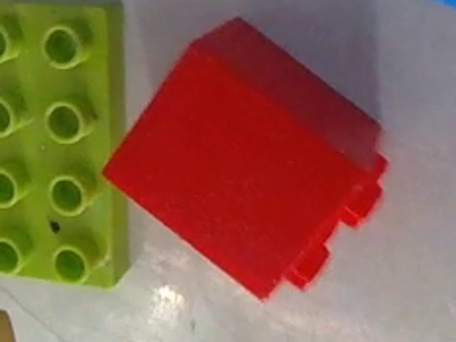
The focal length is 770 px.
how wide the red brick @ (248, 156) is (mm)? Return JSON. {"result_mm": 40}
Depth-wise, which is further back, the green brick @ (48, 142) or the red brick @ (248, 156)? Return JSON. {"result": "green brick"}
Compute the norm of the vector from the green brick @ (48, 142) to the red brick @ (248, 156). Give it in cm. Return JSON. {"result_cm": 5.5}
